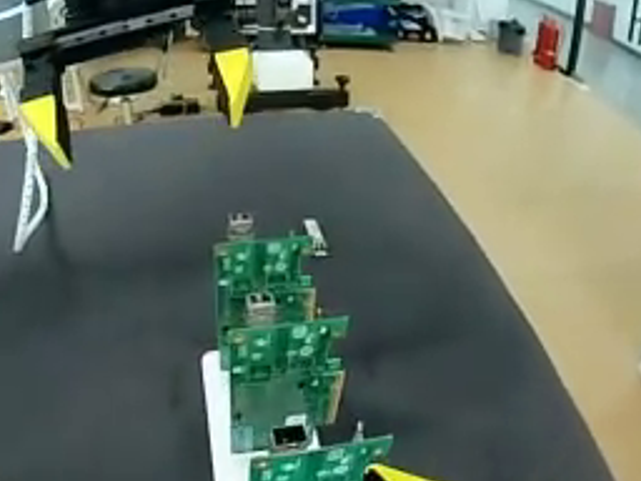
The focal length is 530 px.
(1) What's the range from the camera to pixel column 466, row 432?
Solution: 39.7 centimeters
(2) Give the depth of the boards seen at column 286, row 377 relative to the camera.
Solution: 29.5 centimeters
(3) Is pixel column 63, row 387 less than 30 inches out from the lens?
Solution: yep
